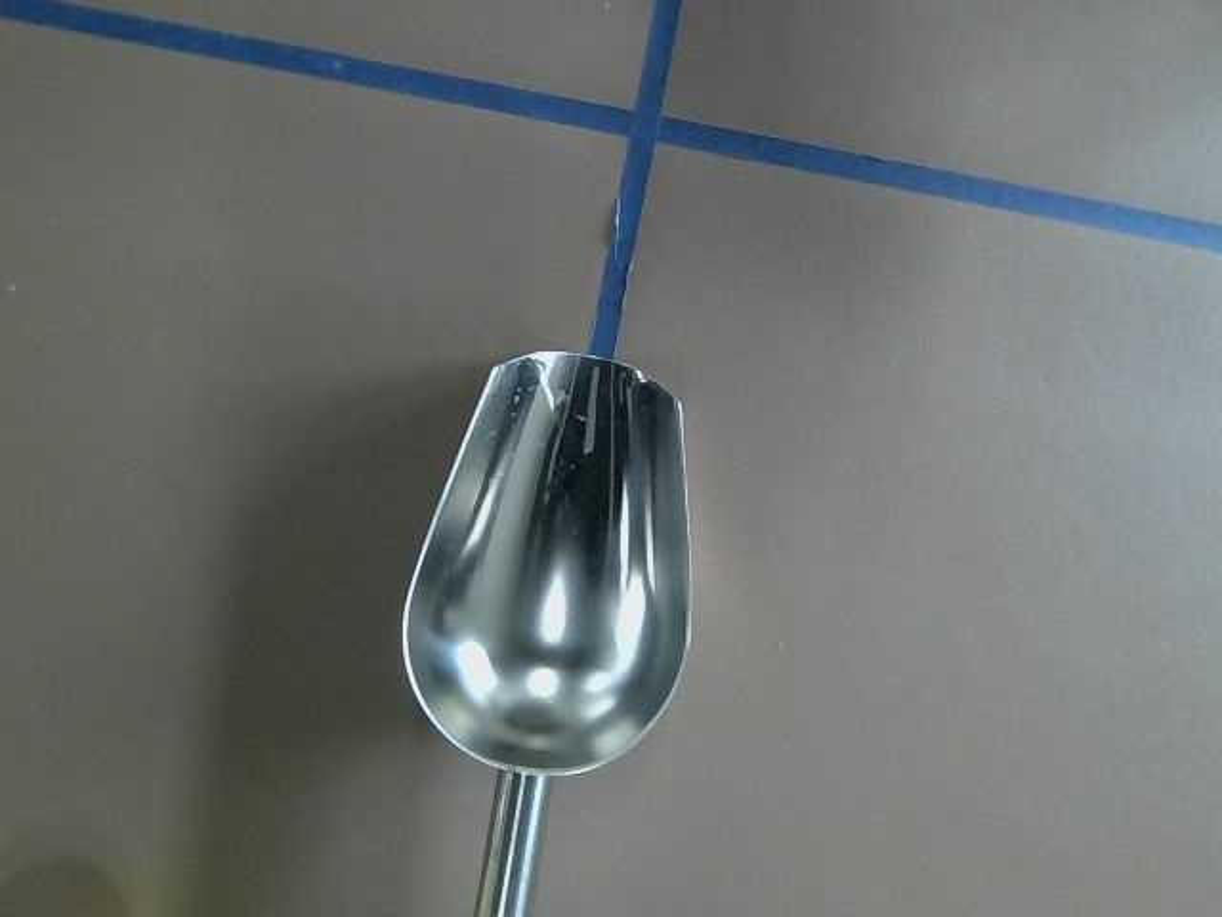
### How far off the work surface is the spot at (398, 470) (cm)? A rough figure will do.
0 centimeters

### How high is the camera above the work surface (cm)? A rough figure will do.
34 centimeters

